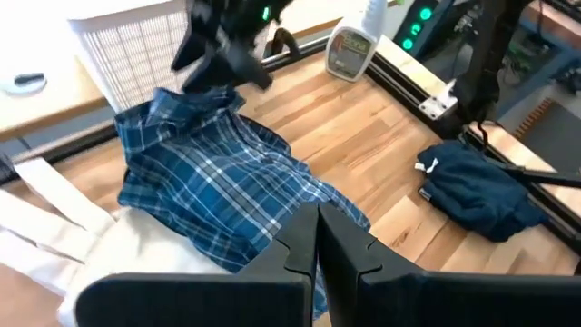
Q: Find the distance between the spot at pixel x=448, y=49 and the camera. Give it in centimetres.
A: About 224.9 centimetres
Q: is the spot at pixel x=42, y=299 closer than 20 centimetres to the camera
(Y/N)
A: N
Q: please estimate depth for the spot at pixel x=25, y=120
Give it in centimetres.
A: About 52.0 centimetres
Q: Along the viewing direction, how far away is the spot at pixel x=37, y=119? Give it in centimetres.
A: About 52.6 centimetres
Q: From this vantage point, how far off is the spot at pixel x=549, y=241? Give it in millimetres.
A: About 587 millimetres
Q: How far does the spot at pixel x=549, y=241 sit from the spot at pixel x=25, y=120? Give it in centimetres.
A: About 102.5 centimetres
